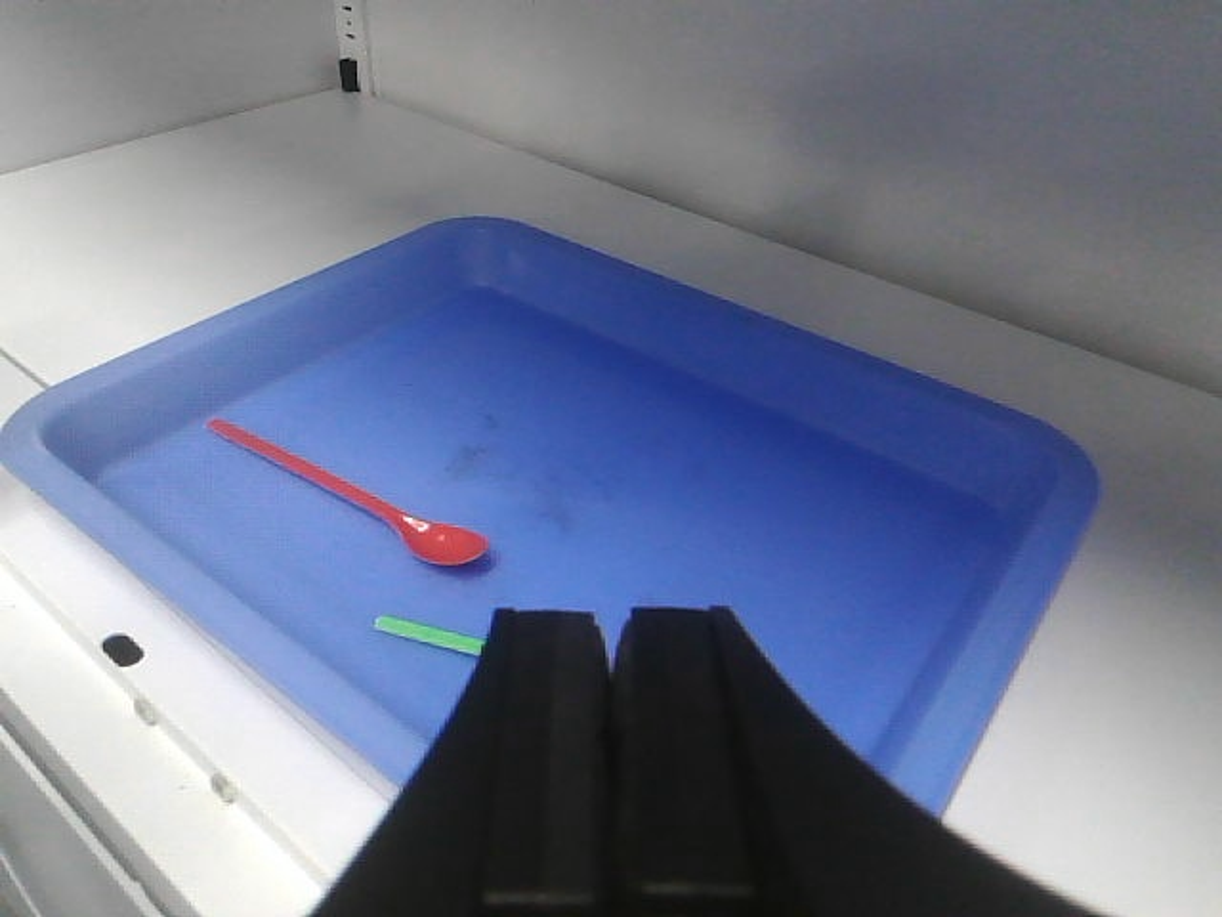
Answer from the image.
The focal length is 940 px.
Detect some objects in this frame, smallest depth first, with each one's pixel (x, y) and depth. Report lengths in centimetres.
1. green plastic stick: [409, 629], 30.0 cm
2. red plastic spoon: [428, 541], 32.2 cm
3. blue plastic tray: [894, 541], 34.7 cm

